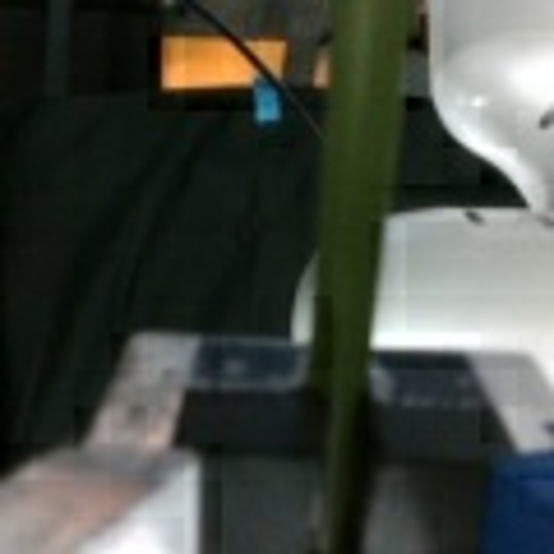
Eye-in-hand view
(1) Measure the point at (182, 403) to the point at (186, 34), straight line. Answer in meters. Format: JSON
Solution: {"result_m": 2.249}
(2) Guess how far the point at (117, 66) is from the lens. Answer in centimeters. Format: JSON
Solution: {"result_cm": 208.3}
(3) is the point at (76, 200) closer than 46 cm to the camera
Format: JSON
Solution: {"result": false}
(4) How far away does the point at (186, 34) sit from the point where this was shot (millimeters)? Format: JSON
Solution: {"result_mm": 2134}
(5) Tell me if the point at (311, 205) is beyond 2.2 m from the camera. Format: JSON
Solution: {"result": false}
